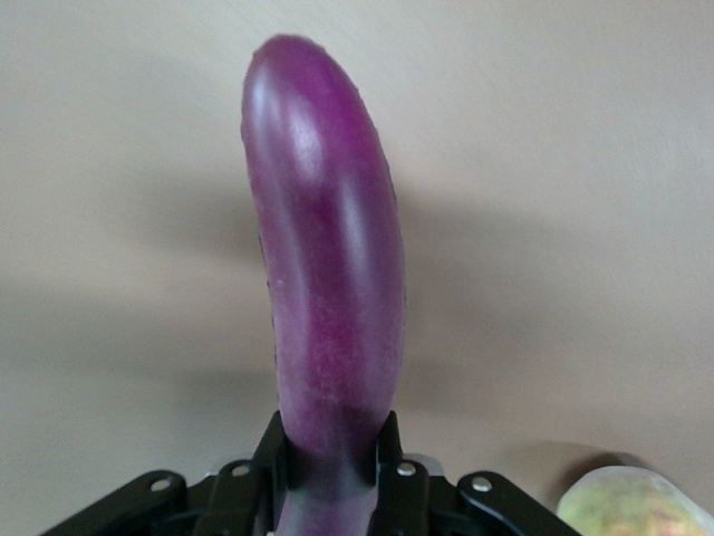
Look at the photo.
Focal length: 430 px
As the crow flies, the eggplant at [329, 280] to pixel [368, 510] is 8.5 cm.
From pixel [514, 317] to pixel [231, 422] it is 14.5 cm.
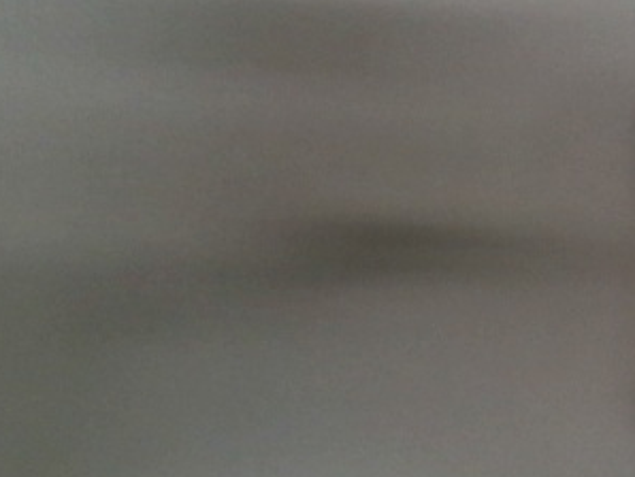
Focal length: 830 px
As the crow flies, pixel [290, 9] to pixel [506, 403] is 22.0 cm.
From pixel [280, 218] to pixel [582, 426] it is 19.5 cm.
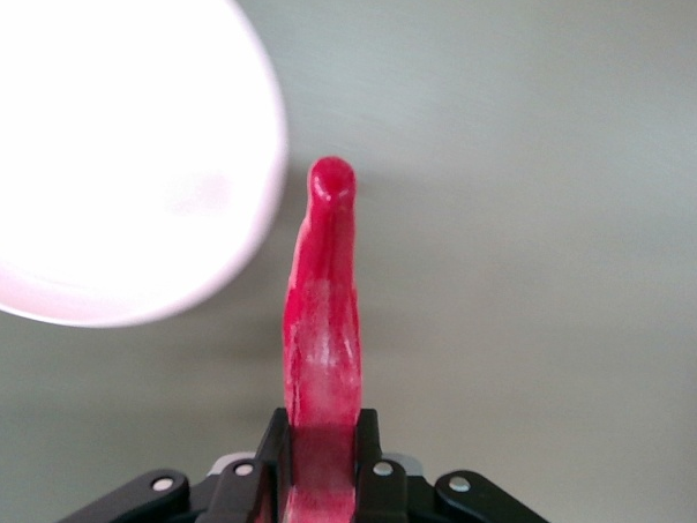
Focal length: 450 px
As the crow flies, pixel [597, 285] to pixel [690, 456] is 18.8 cm.
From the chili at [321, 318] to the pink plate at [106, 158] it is 17.1 cm.
